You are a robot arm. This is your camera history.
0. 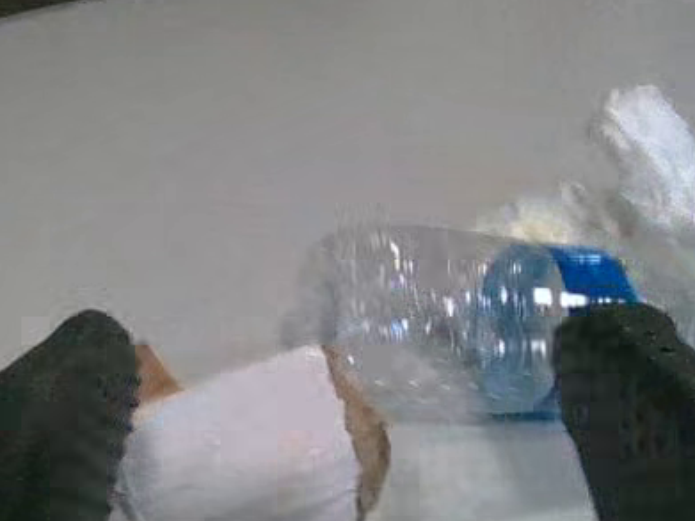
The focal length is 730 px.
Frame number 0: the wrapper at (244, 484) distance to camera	16 centimeters
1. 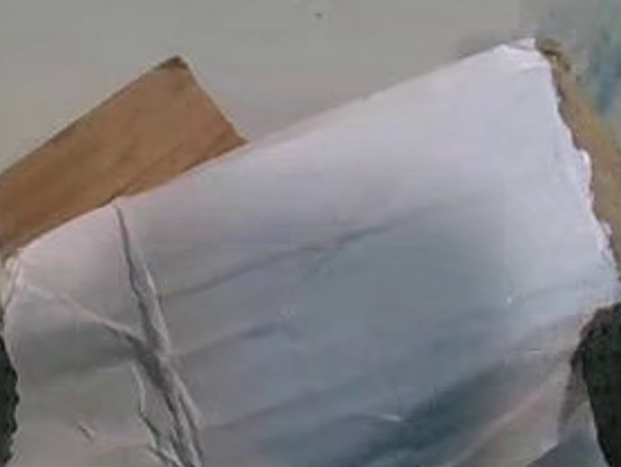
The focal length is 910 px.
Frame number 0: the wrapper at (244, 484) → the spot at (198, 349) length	10 centimeters
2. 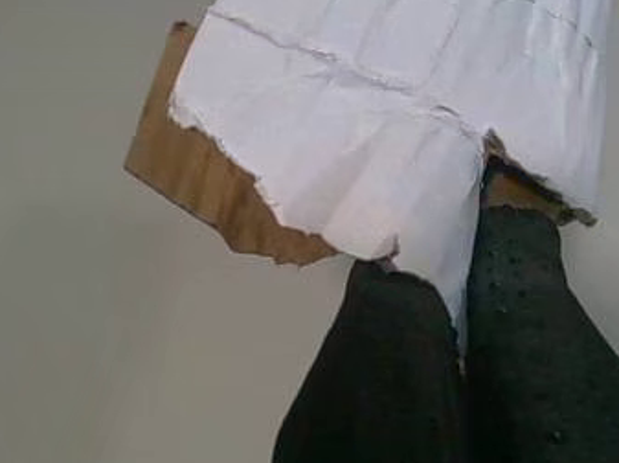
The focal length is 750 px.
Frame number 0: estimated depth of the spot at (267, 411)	17 centimeters
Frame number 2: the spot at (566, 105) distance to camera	10 centimeters
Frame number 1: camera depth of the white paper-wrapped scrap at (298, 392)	10 centimeters
